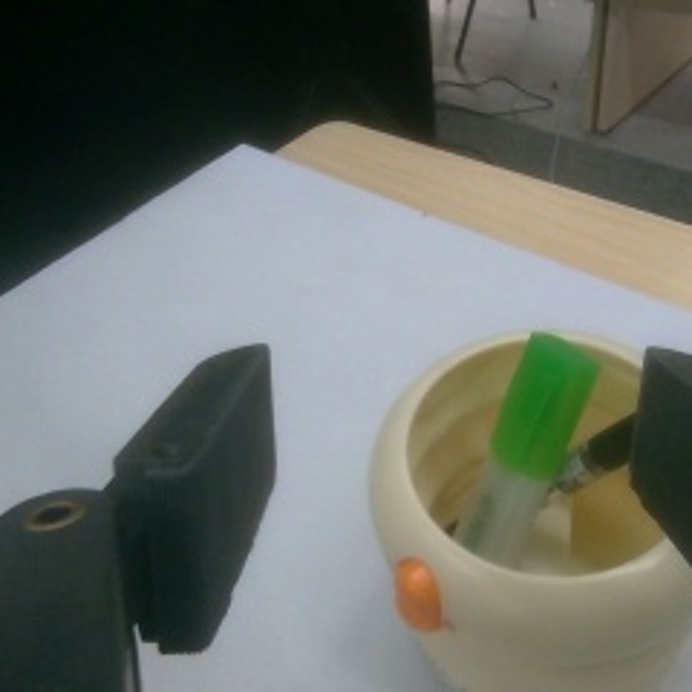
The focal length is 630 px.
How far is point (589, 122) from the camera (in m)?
1.73
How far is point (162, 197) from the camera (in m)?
0.48
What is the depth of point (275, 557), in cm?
26.8
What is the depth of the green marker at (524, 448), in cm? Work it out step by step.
Physical size ~ 2.2 cm
Edge pixels: (492, 436), (562, 462)
Size in pixels = sqrt((562 - 492)**2 + (462 - 436)**2) = 75 px
Depth = focal length * physical size / size in pixels = 630 * 2.2 / 75 = 18.5 cm
